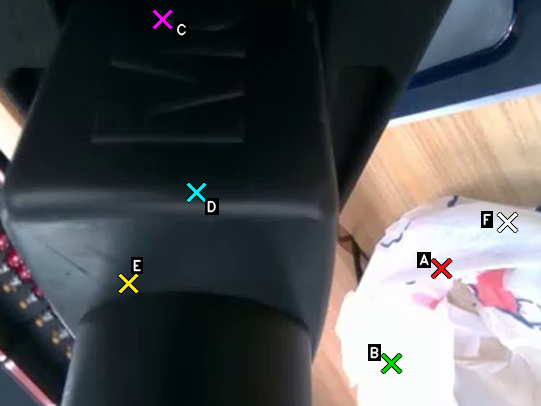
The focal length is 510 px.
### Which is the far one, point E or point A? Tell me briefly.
Point A, I'd say.

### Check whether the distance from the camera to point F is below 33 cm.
Yes

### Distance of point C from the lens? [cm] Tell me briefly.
Maybe 6.9 cm.

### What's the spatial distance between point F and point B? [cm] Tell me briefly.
Approximately 17.4 cm.

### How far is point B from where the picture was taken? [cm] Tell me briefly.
It's roughly 34.8 cm from the lens.

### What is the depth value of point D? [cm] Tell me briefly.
It's 5.4 cm away.

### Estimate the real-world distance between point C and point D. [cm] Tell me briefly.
~2.9 cm

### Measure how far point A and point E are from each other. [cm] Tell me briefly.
It's about 20.0 cm.

